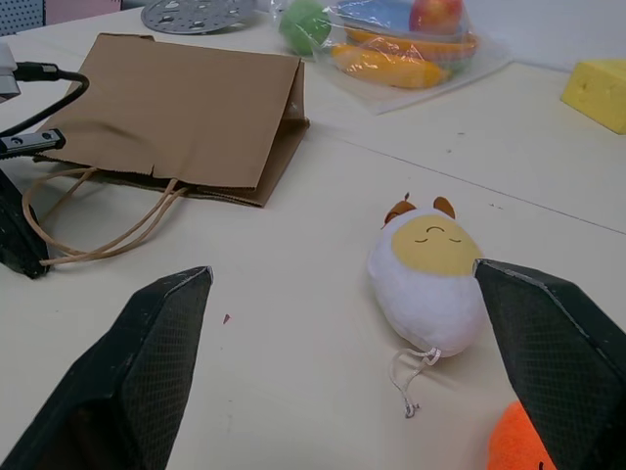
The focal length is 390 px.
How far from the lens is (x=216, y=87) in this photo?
346 millimetres

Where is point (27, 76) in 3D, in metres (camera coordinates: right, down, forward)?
(-0.161, -0.092, 0.220)

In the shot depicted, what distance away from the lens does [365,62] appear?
0.486 metres

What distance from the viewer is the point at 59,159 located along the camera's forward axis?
311 mm

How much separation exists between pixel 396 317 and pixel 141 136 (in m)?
0.254

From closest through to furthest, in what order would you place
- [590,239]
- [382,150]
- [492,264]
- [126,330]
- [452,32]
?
[126,330]
[492,264]
[590,239]
[382,150]
[452,32]

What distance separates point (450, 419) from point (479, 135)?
316 mm

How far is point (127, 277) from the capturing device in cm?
24.1

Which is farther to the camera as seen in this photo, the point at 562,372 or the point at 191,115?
the point at 191,115

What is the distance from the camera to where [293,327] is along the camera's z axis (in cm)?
22.0

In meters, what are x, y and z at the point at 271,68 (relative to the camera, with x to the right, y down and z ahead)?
(-0.034, -0.155, 0.355)

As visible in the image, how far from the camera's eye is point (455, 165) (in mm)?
359

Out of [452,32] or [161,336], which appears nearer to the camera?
[161,336]

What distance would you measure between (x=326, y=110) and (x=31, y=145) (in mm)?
283

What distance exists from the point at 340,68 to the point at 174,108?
0.849ft

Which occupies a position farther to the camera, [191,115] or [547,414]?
[191,115]

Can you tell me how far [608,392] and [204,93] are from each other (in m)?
0.349

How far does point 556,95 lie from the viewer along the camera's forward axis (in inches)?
19.87

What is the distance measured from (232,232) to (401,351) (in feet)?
0.460

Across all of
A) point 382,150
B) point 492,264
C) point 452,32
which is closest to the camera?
point 492,264

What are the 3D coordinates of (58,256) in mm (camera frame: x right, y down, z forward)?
(-163, 13, 250)

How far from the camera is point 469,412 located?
0.187 m

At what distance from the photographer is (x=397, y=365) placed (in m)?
0.204
